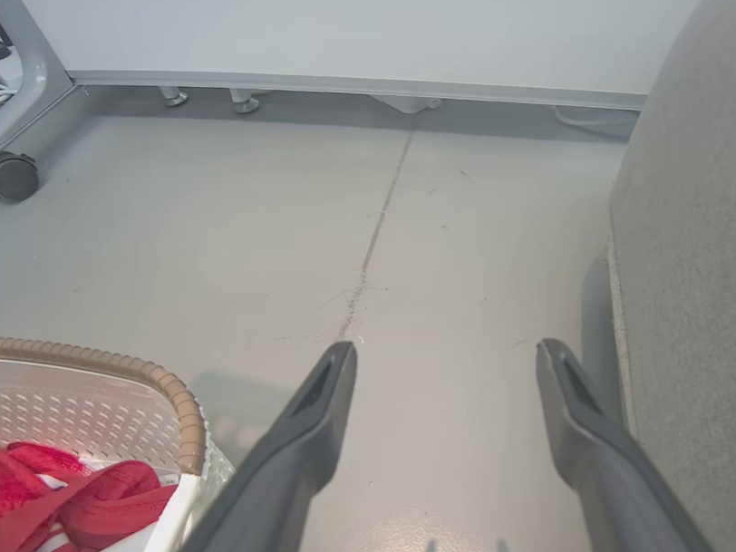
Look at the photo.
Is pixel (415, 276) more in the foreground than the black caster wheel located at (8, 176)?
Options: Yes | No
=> Yes
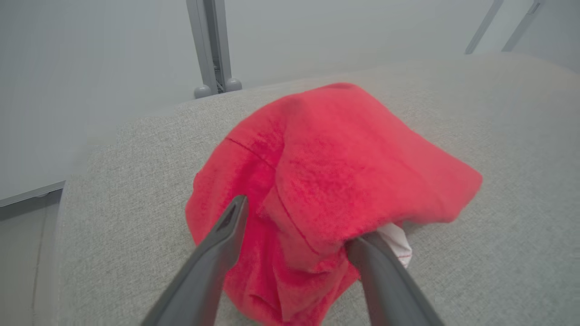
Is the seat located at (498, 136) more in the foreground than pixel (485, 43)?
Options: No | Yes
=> Yes
